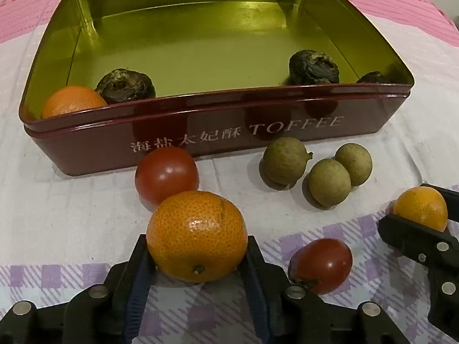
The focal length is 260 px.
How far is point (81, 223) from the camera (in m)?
0.134
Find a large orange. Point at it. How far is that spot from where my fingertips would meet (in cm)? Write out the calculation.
Where the fingertips would meet: at (193, 242), depth ≈ 13.1 cm
Large orange: at (195, 230), depth ≈ 9.4 cm
Ahead = object depth − fingertip depth = 9.4 − 13.1 = -3.7 cm
Right of the fingertips ≈ 0.1 cm
Down from the fingertips ≈ -1.4 cm
Straight-line distance = √(ahead² + right² + down²) = √((-3.7)² + 0.1² + (-1.4)²) = 4.0 cm
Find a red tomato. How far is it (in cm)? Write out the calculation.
Location: (167, 173)
Edge pixels: (135, 185), (194, 162)
Apparent size = √((194 − 135)² + (185 − 162)²) = 63 px
Physical size ≈ 3.0 cm
Depth = focal length × physical size ÷ apparent size = 260 × 3.0 ÷ 63 = 12.4 cm
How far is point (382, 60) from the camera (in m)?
0.144
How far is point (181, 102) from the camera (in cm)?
10.7
